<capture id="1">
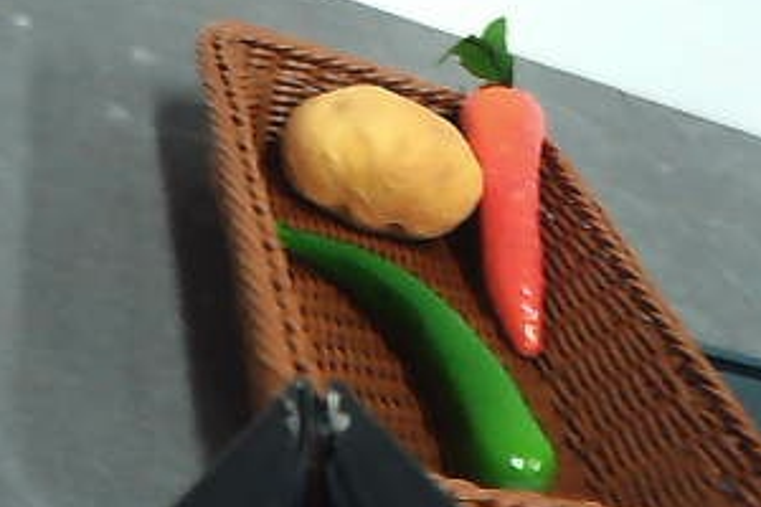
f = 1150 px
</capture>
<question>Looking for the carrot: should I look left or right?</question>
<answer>right</answer>
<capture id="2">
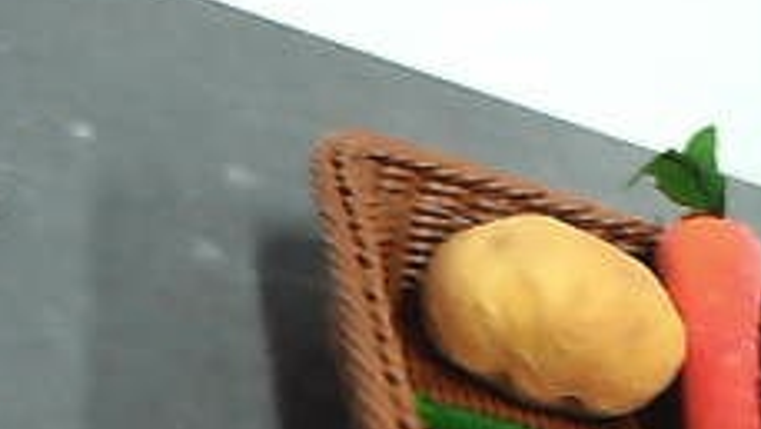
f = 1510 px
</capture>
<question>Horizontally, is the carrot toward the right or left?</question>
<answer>right</answer>
